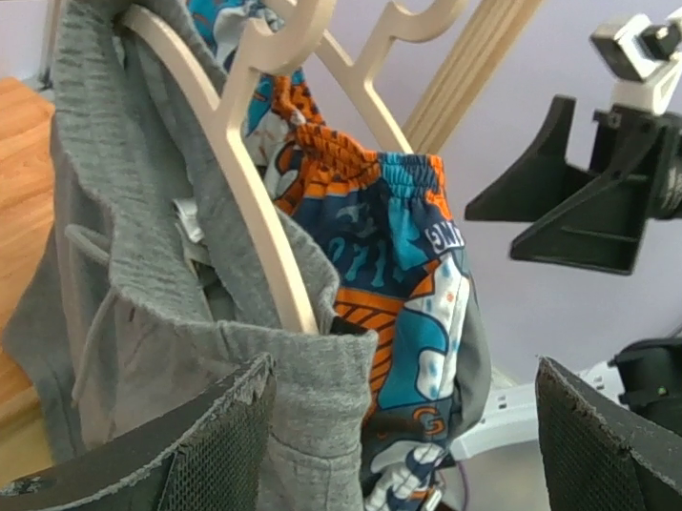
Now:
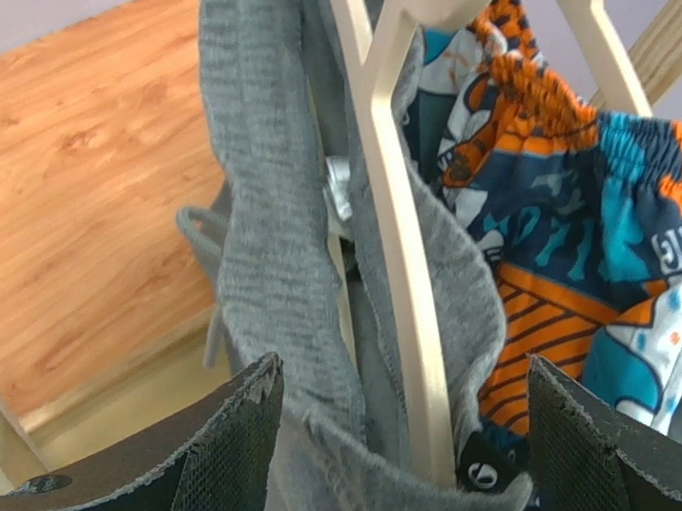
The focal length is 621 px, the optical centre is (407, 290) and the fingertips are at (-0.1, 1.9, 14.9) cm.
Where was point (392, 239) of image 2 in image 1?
[259, 224]
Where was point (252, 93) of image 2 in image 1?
[106, 150]
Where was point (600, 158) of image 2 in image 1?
[384, 186]
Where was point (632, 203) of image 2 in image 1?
[409, 212]
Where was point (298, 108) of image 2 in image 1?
[145, 162]
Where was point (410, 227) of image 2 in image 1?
[271, 214]
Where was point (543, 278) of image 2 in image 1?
[353, 290]
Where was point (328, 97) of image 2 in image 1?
[164, 159]
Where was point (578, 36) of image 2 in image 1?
[358, 108]
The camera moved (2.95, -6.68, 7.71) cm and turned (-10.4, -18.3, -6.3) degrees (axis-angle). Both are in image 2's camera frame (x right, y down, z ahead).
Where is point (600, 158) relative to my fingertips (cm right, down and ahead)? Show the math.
Same point in image 1: (384, 186)
Lens distortion: small
With the camera's turn undone = (384, 186) rotated by (10.4, 18.3, 6.3) degrees = (611, 66)
Shift in y = 66 − 158 = -92 px
Pixels from centre = 66 − 290 = -224 px
Depth = (focal length × move down − pixels from centre × move ahead) ÷ shift = (621 × (-6.68) − (-224) × 7.71) ÷ (-92) = (-4148.28 − (-1727.04)) ÷ (-92) = -2421.24 ÷ (-92) = 26.3 cm
Right of the camera = (x − centre x) × depth ÷ focal length = (600 − 407) × 26.3 ÷ 621 = 8.2 cm
Down from the camera = (y − centre y) × depth ÷ focal length = (158 − 290) × 26.3 ÷ 621 = -5.6 cm
Offset = (right, down, depth) − fingertips = (8.2, -5.6, 26.3) − (-0.1, 1.9, 14.9) = (8.3, -7.5, 11.4) cm
Between the fingers? no
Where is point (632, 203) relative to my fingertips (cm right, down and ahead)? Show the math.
Same point in image 1: (409, 212)
Lens distortion: small
With the camera's turn undone = (409, 212) rotated by (10.4, 18.3, 6.3) degrees = (636, 97)
Shift in y = 97 − 203 = -106 px
Pixels from centre = 97 − 290 = -193 px
Depth = (focal length × move down − pixels from centre × move ahead) ÷ shift = (621 × (-6.68) − (-193) × 7.71) ÷ (-106) = (-4148.28 − (-1488.03)) ÷ (-106) = -2660.25 ÷ (-106) = 25.1 cm
Right of the camera = (x − centre x) × depth ÷ focal length = (632 − 407) × 25.1 ÷ 621 = 9.1 cm
Down from the camera = (y − centre y) × depth ÷ focal length = (203 − 290) × 25.1 ÷ 621 = -3.5 cm
Offset = (right, down, depth) − fingertips = (9.1, -3.5, 25.1) − (-0.1, 1.9, 14.9) = (9.2, -5.4, 10.2) cm
Between the fingers? no
